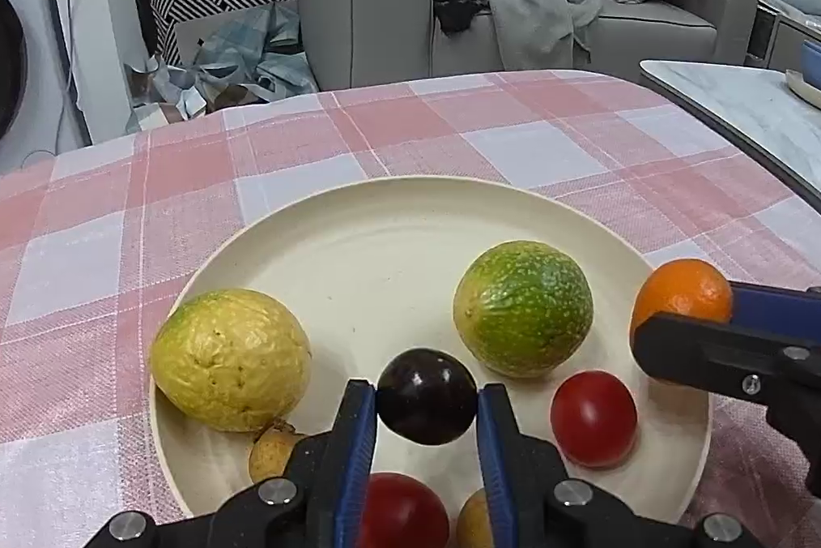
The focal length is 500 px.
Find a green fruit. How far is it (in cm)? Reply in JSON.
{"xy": [522, 306], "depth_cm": 15.1}
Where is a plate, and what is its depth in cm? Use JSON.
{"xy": [369, 262], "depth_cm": 22.1}
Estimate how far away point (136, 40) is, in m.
1.134
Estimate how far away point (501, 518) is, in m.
0.080
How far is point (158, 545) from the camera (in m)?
0.065
